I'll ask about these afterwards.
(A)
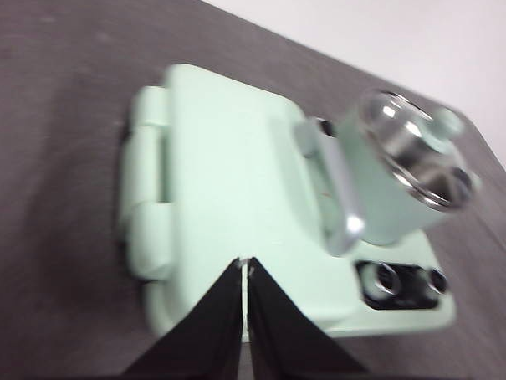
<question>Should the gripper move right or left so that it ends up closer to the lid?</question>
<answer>right</answer>
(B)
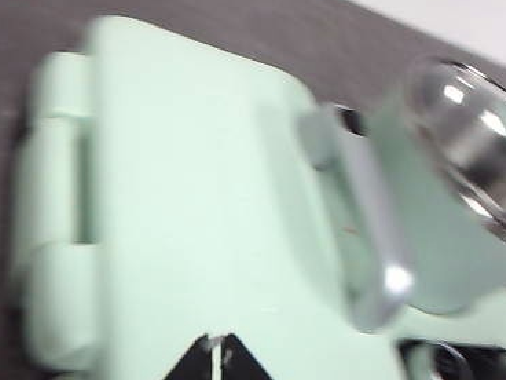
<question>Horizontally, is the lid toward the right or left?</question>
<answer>right</answer>
